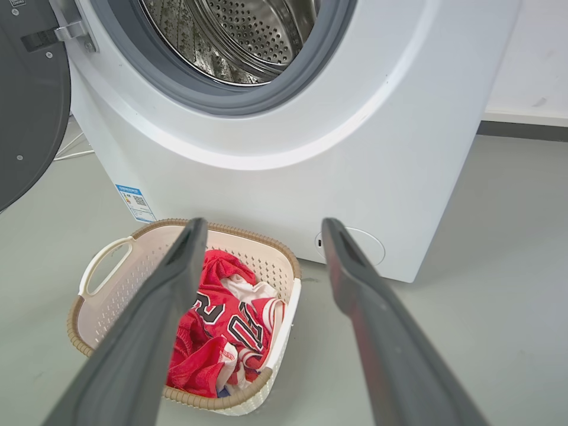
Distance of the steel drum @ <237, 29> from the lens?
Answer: 26.8 inches or so.
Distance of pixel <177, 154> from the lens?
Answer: 18.8 inches or so.
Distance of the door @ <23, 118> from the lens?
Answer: 14.7 inches or so.
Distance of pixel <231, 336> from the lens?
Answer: 16.1 inches or so.
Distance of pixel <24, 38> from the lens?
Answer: 13.1 inches or so.
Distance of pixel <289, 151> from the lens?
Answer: 16.6 inches or so.
